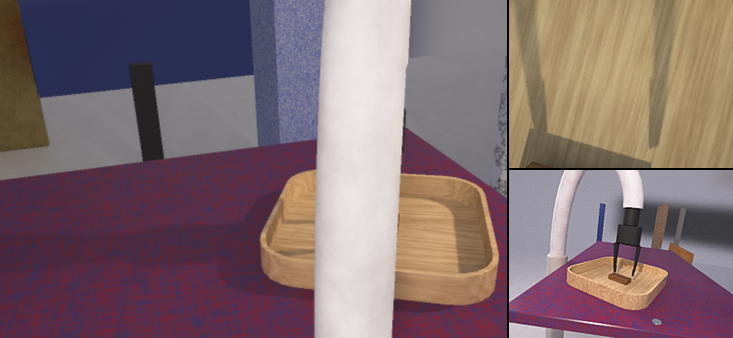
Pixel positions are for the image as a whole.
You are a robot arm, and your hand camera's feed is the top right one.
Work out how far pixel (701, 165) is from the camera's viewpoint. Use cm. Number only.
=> 12.3
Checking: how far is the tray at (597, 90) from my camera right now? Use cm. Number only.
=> 12.0
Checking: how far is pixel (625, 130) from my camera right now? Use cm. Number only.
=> 12.0
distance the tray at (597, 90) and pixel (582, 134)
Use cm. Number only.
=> 3.0
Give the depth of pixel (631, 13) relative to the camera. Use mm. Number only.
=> 127
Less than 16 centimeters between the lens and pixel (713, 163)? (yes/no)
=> yes
